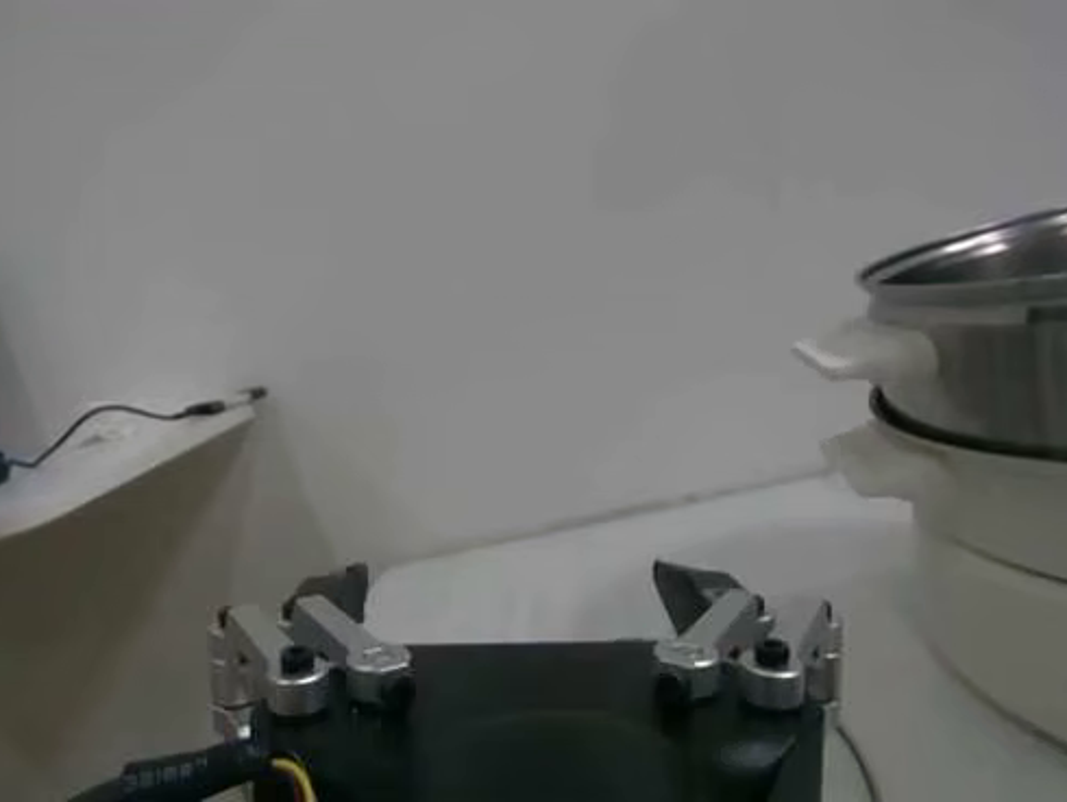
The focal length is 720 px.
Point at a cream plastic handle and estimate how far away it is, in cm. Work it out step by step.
Position in the image: (872, 351)
Endpoints: (793, 350), (935, 350)
Size in the image = 935 - 793 = 142 px
Physical size ≈ 6.9 cm
Distance from the camera = focal length × physical size / size in the image = 720 × 6.9 / 142 = 35.0 cm
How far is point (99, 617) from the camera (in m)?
0.85
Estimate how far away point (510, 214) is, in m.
0.69
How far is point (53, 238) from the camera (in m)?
0.76
